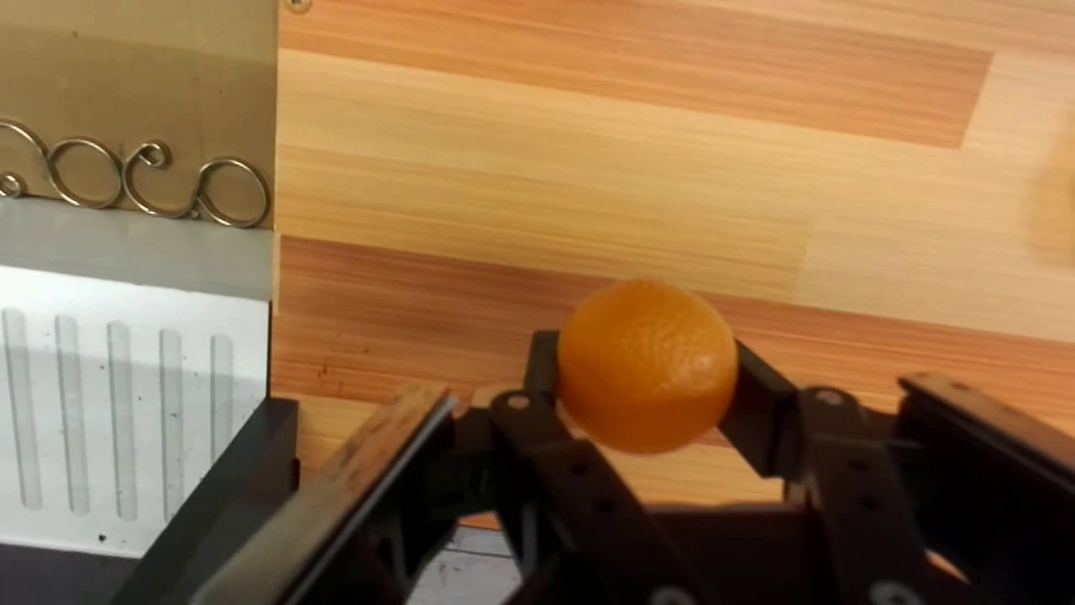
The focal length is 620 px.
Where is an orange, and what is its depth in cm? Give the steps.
Pixel: (647, 365)
Edge pixels: (558, 366), (737, 366)
Size in the image = 737 - 558 = 179 px
Real size: about 4.1 cm
Depth = focal length * real size / size in the image = 620 * 4.1 / 179 = 14.2 cm
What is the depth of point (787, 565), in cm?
8.4
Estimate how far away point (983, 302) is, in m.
0.22
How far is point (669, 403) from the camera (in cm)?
13.8
